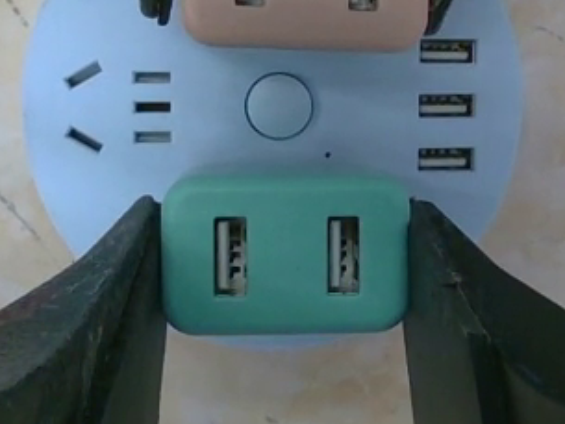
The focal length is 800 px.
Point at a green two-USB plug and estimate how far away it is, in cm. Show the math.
Position in the image: (282, 243)
Edge pixels: (285, 174), (285, 334)
Size in the image = 334 - 174 = 160 px
Physical size ≈ 2.5 cm
Distance = focal length * physical size / size in the image = 800 * 2.5 / 160 = 12.5 cm
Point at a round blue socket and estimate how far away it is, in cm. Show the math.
Position in the image: (276, 104)
Edge pixels: (245, 106), (312, 106)
Size in the image = 312 - 245 = 67 px
Physical size ≈ 1.4 cm
Distance = focal length * physical size / size in the image = 800 * 1.4 / 67 = 16.7 cm
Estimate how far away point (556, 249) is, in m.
0.213
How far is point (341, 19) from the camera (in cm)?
12.7
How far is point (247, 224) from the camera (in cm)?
12.7
